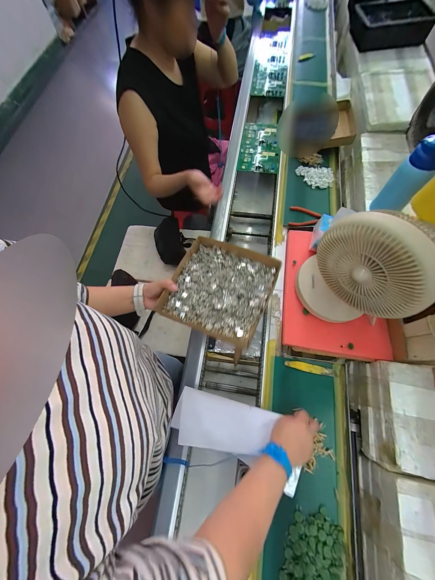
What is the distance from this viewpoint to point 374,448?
19.62 inches

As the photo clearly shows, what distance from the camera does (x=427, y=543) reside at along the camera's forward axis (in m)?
0.394

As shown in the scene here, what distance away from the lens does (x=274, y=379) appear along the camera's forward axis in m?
0.557

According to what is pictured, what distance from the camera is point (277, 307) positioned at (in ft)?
2.038

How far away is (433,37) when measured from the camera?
1.089 metres

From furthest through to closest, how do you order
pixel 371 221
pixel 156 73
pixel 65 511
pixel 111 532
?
pixel 156 73
pixel 371 221
pixel 111 532
pixel 65 511

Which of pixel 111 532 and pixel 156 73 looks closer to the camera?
pixel 111 532

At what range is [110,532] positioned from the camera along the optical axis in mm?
189

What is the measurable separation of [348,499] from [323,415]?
161mm

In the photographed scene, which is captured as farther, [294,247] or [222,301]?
[294,247]

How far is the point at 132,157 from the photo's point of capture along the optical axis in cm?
165.5

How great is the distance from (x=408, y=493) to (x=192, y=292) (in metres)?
0.582

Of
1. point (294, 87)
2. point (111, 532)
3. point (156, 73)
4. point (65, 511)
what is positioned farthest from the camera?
point (294, 87)

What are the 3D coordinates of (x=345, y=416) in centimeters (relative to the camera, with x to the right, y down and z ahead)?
(31.1, 30.8, 52.5)

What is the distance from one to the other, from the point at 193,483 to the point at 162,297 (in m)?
0.527

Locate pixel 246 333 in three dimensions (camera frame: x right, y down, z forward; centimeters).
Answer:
(6.0, 9.0, 44.2)

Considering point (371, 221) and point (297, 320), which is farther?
point (297, 320)

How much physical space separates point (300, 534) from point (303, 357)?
0.354 m

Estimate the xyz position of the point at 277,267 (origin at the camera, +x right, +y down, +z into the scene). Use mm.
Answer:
(140, -53, 505)

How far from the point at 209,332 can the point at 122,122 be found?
69.2cm

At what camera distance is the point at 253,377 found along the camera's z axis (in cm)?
62.9

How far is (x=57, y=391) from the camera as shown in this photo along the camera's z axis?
20.3 centimetres

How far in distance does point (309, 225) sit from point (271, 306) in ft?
0.990
